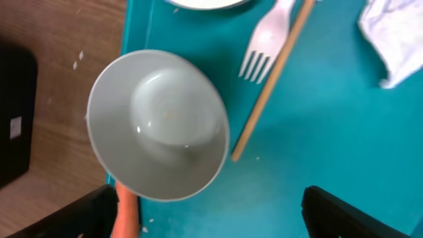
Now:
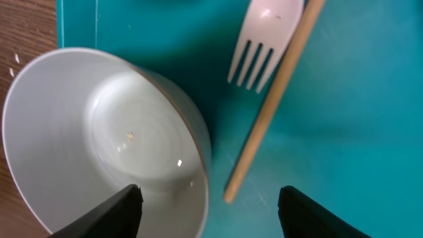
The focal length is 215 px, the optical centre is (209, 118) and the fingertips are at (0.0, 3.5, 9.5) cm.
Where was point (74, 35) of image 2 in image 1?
[134, 40]
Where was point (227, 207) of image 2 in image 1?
[233, 164]
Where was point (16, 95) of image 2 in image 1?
[101, 80]
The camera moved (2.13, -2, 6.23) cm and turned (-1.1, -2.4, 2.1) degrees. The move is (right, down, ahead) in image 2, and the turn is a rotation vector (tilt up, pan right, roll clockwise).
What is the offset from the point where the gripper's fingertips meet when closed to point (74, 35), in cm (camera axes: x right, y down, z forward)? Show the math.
Match in image 1: (134, 40)
Lens distortion: small
Without the rotation = (134, 40) rotated by (1.1, 2.4, -2.1) degrees = (141, 39)
Shift in x = 141 - 74 = 67 px
Pixels from centre = 141 - 209 = -68 px
Depth = (focal length × move right - pixels from centre × move ahead) / shift = (215 × 2.13 - (-68) × 6.23) / 67 = (457.95 - (-423.64)) / 67 = 881.59 / 67 = 13.2 cm
Right of the camera = (x - centre x) × depth / focal length = (74 - 209) × 13.2 / 215 = -8.3 cm
Down from the camera = (y - centre y) × depth / focal length = (35 - 118) × 13.2 / 215 = -5.1 cm
From the fingertips = (right, down, depth) - fingertips = (-8.3, -5.1, 13.2) - (0.0, 3.5, 9.5) = (-8.3, -8.6, 3.7) cm
If I closed now, would that point be between the fingertips? no
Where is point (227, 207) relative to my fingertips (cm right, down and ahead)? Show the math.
Match in image 1: (233, 164)
Lens distortion: small
Without the rotation = (233, 164) rotated by (1.1, 2.4, -2.1) degrees = (244, 159)
Shift in y = 159 - 207 = -48 px
Pixels from centre = 159 - 118 = 41 px
Depth = (focal length × move down - pixels from centre × move ahead) / shift = (215 × (-2) - 41 × 6.23) / (-48) = (-430 - 255.43) / (-48) = -685.43 / (-48) = 14.3 cm
Right of the camera = (x - centre x) × depth / focal length = (227 - 209) × 14.3 / 215 = 1.2 cm
Down from the camera = (y - centre y) × depth / focal length = (207 - 118) × 14.3 / 215 = 5.9 cm
From the fingertips = (right, down, depth) - fingertips = (1.2, 5.9, 14.3) - (0.0, 3.5, 9.5) = (1.2, 2.4, 4.8) cm
If I closed now, would that point be between the fingertips? no
